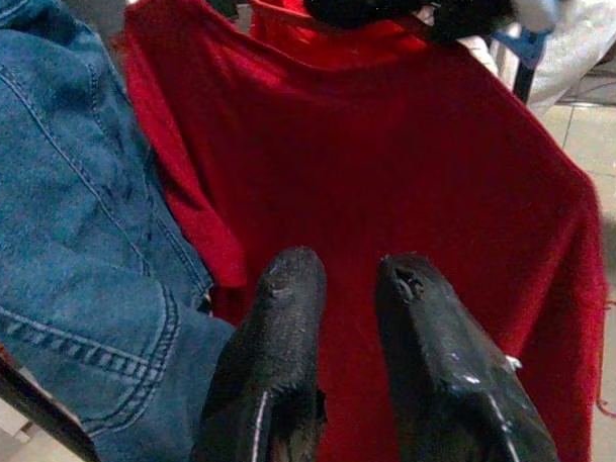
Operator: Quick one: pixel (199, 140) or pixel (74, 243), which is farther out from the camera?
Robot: Farther: pixel (199, 140)
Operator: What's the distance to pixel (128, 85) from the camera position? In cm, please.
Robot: I'd estimate 36 centimetres.
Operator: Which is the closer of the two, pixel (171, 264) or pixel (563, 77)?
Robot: Pixel (171, 264) is the nearer one.
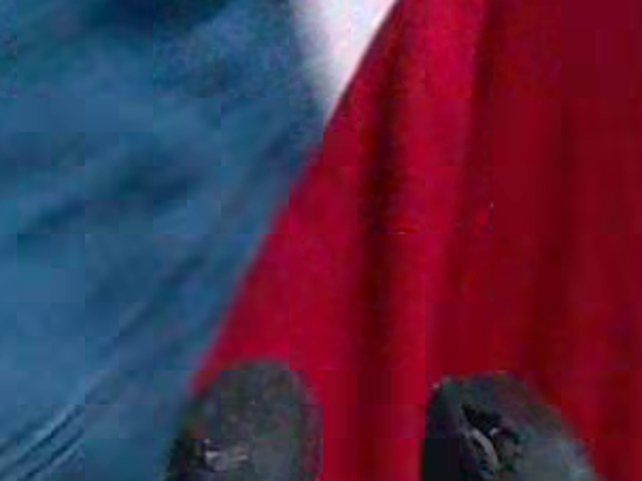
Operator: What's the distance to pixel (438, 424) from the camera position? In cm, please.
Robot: I'd estimate 8 centimetres.
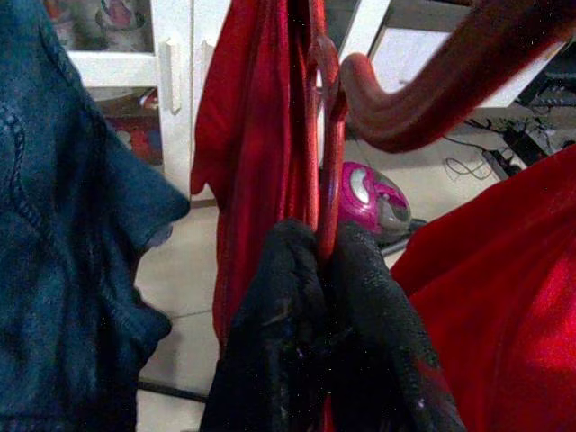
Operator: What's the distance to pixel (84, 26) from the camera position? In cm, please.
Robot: I'd estimate 56 centimetres.
